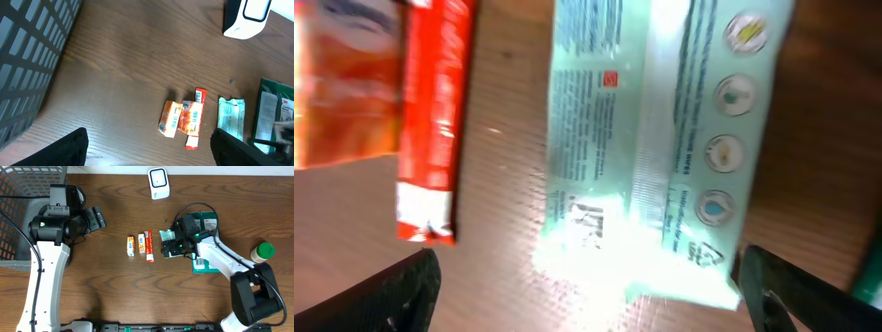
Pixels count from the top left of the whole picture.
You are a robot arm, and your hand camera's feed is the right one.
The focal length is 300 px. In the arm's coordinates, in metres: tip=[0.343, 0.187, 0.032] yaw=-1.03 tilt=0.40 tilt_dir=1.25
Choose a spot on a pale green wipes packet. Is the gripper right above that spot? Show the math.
Pale green wipes packet: at (662, 158)
Spot straight below the gripper: (600, 247)
Error right in the picture ≈ 0.023 m
Error up in the picture ≈ 0.036 m
Picture right, in the arm's axes = (cos(yaw), sin(yaw)) = (cos(-1.03), sin(-1.03)) = (0.515, -0.857)
Picture up, in the arm's axes = (-sin(yaw), cos(yaw)) = (0.857, 0.515)
Move = error right × picture right + error up × picture up = 0.023 × (0.515, -0.857) + 0.036 × (0.857, 0.515) = (0.043, -0.001) m
New position = tip + move = (0.343, 0.187) + (0.043, -0.001) = (0.386, 0.186) m
Distance to move = √(0.043² + (-0.001)²) = 0.043 m
Lined up (within 0.02 m)? 0.043 ≥ 0.02, so no
